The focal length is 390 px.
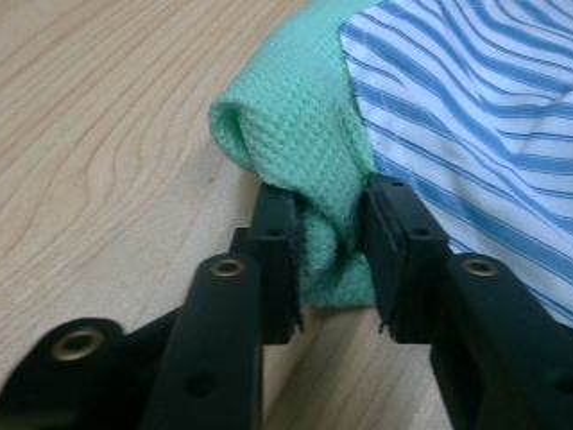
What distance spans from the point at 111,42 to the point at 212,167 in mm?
68

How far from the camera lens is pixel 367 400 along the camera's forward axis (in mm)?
93

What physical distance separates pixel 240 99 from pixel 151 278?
5.3 cm

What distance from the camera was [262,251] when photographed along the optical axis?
7.5cm

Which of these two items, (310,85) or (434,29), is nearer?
(310,85)

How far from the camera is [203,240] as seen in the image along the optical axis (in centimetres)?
11.2

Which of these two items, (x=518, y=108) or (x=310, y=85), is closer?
(x=310, y=85)

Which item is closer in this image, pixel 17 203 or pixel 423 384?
pixel 423 384

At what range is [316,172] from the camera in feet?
0.307

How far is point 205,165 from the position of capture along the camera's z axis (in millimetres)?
122

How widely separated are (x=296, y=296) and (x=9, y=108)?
119 mm

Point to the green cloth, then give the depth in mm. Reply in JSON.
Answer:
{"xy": [324, 171], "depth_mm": 94}

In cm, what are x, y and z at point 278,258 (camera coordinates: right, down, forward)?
(-0.1, 0.8, 7.5)

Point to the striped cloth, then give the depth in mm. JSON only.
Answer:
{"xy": [536, 135], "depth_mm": 112}

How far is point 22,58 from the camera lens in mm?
141

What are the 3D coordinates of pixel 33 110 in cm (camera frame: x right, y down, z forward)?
(-8.4, -3.5, 13.1)

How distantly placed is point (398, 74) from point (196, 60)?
7.3 centimetres

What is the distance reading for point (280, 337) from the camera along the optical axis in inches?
3.12

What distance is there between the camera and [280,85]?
96 millimetres
